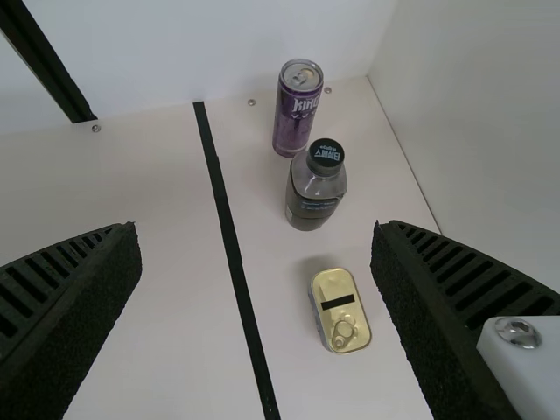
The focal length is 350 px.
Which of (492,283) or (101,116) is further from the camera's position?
(101,116)

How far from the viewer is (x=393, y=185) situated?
549 millimetres

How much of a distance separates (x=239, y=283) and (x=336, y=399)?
18.9 cm

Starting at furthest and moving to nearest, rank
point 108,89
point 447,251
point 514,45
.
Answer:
point 108,89 > point 514,45 > point 447,251

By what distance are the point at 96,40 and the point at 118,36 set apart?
2.8 cm

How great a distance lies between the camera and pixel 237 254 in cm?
48.4

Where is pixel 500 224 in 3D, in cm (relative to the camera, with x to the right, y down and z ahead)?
(26.7, 1.8, 41.3)

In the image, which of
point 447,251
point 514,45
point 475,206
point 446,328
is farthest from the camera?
point 475,206

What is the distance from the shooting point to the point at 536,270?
14.91 inches

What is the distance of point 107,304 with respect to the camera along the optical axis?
0.302ft

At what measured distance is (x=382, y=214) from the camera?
1.726 ft

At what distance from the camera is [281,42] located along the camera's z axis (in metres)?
0.522

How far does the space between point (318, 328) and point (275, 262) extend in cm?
10.6

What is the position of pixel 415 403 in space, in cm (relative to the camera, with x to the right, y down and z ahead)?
(16.8, 24.3, 42.5)

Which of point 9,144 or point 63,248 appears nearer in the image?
point 63,248

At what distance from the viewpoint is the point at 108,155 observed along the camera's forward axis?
532 millimetres

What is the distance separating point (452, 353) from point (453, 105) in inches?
17.99

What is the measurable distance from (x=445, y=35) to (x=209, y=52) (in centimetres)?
32.2

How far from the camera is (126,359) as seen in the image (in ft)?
1.381

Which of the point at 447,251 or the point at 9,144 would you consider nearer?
the point at 447,251

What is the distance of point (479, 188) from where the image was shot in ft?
1.425

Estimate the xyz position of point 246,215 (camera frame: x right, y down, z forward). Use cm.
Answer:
(-5.1, 0.9, 50.9)

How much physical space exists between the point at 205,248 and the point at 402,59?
1.354 feet
